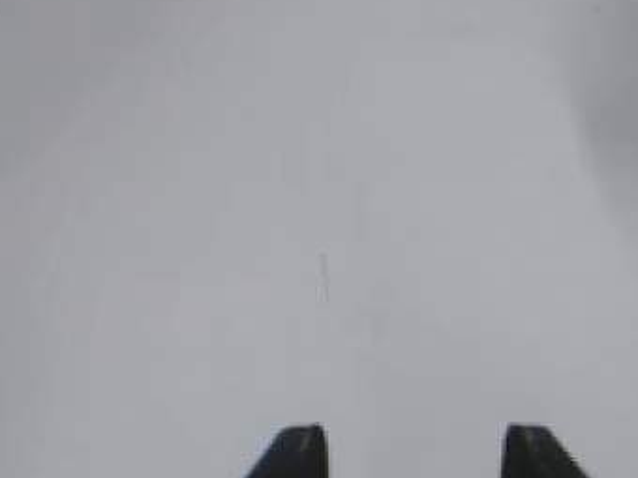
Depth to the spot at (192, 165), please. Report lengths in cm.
55.9 centimetres
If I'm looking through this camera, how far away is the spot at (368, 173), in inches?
21.3 inches
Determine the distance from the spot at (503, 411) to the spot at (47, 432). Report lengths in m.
0.208 metres
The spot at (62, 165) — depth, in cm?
57.0 centimetres
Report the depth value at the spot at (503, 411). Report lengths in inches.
16.4 inches
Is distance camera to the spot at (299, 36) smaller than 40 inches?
yes
